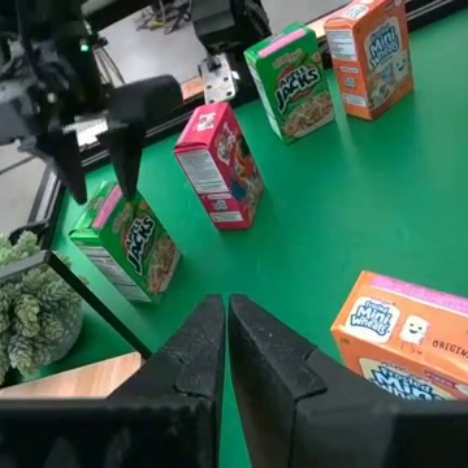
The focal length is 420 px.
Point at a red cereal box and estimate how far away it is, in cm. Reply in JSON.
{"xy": [213, 155], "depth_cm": 40.5}
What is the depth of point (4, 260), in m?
0.399
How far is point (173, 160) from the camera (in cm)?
63.4
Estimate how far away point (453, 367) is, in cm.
18.3
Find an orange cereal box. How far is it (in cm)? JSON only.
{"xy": [367, 30], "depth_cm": 43.5}
